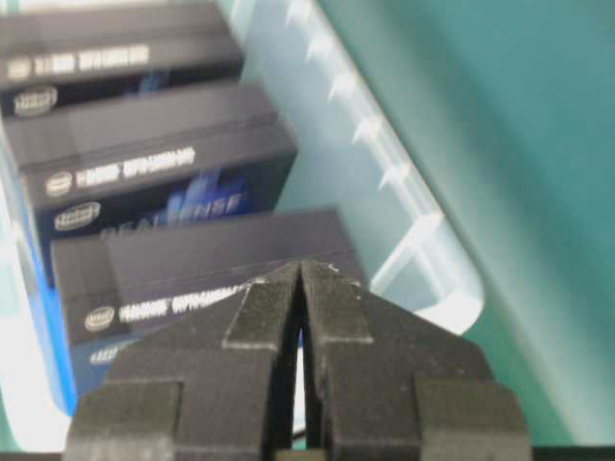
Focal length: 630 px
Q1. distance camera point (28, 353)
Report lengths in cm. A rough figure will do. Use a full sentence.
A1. The range from the camera to point (28, 353) is 21 cm.

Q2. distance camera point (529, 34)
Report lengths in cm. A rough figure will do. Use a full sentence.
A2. The range from the camera to point (529, 34) is 44 cm.

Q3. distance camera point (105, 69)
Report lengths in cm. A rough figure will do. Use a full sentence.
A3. The range from the camera to point (105, 69) is 35 cm.

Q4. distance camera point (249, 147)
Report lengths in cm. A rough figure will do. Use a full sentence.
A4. The range from the camera to point (249, 147) is 34 cm.

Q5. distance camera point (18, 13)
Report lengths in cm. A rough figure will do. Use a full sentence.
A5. The range from the camera to point (18, 13) is 35 cm.

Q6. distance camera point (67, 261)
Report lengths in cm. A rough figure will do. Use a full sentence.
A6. The range from the camera to point (67, 261) is 28 cm.

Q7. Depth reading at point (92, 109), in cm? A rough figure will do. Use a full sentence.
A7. The z-distance from the camera to point (92, 109) is 33 cm.

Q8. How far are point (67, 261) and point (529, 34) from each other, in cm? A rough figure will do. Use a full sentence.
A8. The vector from point (67, 261) to point (529, 34) has a length of 34 cm.

